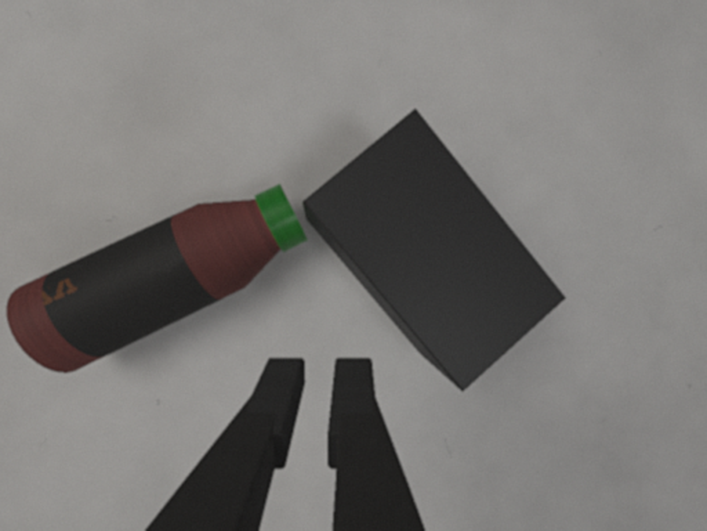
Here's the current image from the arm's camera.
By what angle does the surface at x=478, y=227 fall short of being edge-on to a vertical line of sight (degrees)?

~90°

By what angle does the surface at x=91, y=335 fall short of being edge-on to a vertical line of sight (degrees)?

~56°

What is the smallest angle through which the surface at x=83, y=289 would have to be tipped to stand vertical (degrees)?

~75°

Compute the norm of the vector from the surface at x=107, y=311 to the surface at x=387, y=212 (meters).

~0.12 metres

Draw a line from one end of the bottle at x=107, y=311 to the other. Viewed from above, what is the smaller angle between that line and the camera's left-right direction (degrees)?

~26°

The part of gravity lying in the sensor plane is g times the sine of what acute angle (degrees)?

~6°

